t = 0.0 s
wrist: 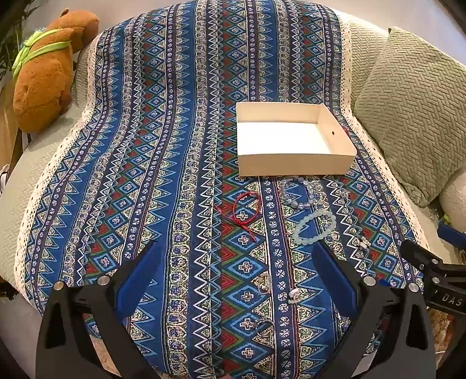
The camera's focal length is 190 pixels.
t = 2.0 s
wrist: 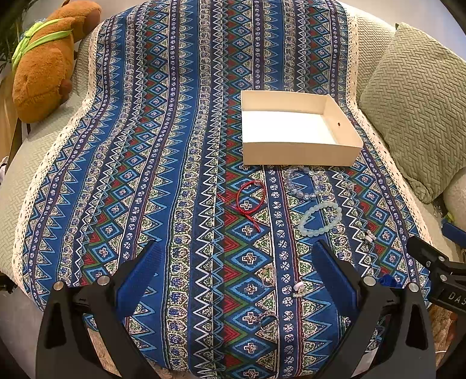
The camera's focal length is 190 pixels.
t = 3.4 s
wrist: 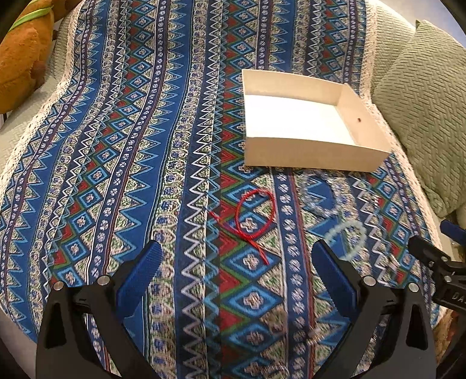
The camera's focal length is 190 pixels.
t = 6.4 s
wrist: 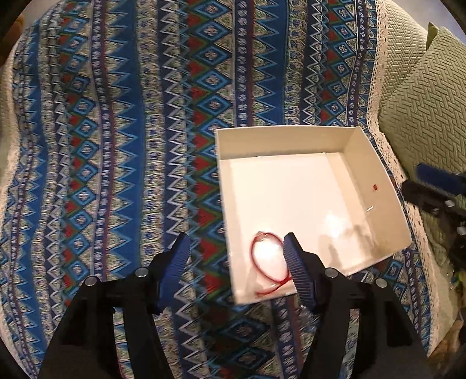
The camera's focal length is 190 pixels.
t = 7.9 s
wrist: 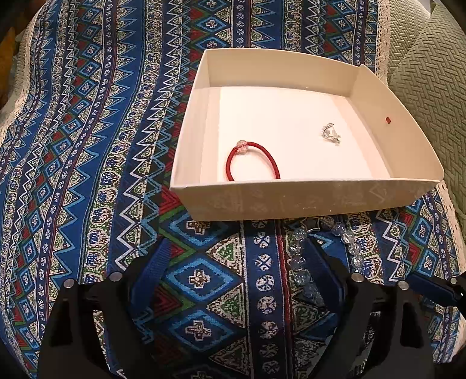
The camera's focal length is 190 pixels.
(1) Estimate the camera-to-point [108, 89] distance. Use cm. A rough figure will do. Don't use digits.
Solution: twenty centimetres
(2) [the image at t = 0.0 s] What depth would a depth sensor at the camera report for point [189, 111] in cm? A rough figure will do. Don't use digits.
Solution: forty-three centimetres
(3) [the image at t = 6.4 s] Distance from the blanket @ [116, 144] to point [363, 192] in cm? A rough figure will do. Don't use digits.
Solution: thirty-seven centimetres
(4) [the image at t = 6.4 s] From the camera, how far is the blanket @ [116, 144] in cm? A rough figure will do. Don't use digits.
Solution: twenty-three centimetres
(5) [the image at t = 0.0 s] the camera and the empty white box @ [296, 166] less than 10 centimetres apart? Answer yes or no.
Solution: no
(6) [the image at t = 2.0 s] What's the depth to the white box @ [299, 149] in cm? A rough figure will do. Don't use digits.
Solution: twenty-six centimetres
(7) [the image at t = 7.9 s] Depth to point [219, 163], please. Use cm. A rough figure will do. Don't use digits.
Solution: fourteen centimetres
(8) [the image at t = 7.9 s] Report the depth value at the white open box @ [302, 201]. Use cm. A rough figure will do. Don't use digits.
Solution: ten centimetres
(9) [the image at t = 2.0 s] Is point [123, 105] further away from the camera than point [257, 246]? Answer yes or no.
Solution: yes
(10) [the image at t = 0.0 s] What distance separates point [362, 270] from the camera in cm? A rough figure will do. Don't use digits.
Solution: nineteen centimetres
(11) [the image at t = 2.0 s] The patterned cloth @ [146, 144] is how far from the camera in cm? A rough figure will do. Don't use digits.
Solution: thirty-five centimetres
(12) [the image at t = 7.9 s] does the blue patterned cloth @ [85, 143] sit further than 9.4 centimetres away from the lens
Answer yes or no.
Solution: yes
